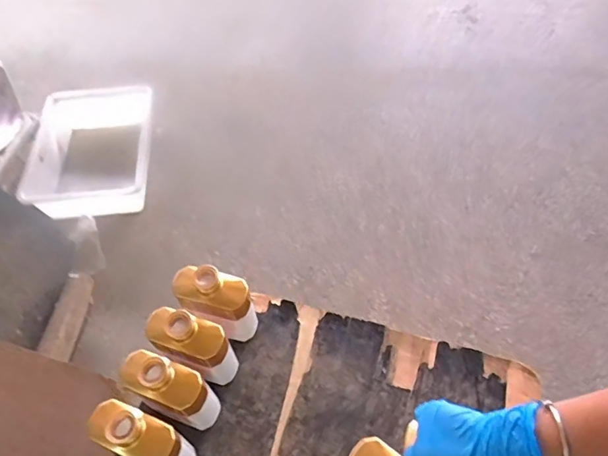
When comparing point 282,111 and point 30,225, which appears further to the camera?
point 282,111

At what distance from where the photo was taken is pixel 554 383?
4.016 feet

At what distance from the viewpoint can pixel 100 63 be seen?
2.231 m

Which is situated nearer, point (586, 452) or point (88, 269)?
point (586, 452)

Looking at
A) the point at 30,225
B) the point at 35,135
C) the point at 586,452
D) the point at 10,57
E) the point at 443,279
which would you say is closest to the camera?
the point at 586,452

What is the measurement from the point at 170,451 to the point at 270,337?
256mm

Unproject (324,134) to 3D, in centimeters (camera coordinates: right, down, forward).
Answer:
(7.4, -34.2, 171.7)

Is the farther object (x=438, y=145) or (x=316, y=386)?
(x=438, y=145)

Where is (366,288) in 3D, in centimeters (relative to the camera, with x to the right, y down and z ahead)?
(18.0, 17.4, 135.0)

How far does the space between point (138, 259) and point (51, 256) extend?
242 millimetres

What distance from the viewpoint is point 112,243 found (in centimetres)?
142.6

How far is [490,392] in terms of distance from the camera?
0.734 meters

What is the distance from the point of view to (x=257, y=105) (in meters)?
1.848

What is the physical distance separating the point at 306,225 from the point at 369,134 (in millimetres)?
451

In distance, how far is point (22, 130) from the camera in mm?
1568

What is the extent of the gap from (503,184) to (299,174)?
67.7cm

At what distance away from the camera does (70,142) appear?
1.802m

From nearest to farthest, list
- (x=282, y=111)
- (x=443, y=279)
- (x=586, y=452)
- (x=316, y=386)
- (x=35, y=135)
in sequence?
(x=586, y=452), (x=316, y=386), (x=443, y=279), (x=35, y=135), (x=282, y=111)

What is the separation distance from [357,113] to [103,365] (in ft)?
3.966

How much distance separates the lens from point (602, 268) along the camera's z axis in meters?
1.398

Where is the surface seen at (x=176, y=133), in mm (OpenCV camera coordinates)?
(-464, -344, 1703)

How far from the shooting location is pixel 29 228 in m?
1.232

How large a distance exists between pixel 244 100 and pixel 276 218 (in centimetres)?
62.3
